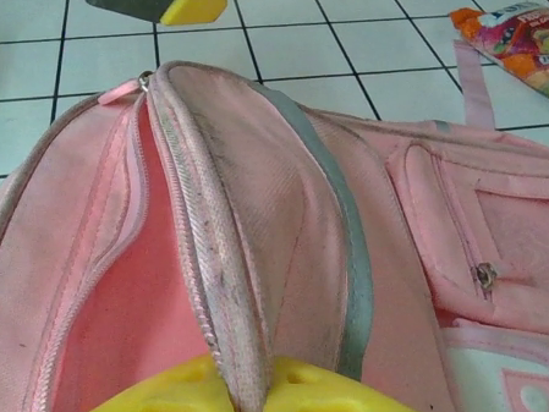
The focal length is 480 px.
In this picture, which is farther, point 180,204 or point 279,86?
point 279,86

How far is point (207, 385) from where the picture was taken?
7.6 centimetres

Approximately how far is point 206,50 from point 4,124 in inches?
8.48

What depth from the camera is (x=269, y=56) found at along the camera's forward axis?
0.511 meters

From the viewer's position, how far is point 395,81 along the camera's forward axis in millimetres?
501

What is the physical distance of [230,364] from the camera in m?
0.076

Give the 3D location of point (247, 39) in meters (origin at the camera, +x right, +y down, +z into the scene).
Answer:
(-0.030, -0.183, 0.529)

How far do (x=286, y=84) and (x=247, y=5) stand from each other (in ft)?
0.518

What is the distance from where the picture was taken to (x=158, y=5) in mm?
236

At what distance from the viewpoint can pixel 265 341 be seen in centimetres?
7.8

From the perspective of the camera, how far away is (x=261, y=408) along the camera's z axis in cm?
6.9

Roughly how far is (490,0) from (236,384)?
68.2 cm

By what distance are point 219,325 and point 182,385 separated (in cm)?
1.1

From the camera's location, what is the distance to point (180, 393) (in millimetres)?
74

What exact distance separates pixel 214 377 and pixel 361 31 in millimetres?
541

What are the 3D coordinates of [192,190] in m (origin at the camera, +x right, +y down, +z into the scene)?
(-0.017, -0.003, 0.097)

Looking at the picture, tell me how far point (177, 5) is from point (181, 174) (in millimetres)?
167

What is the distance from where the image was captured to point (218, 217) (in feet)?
0.303

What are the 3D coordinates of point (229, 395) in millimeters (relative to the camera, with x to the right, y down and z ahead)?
(-7, 29, 73)
